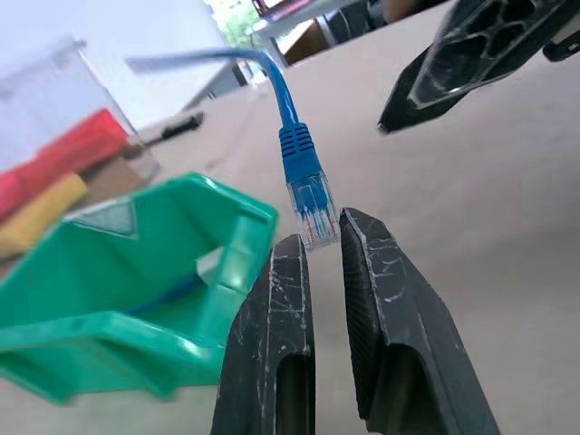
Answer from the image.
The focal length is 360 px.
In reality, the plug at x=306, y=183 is 1.2 centimeters wide.
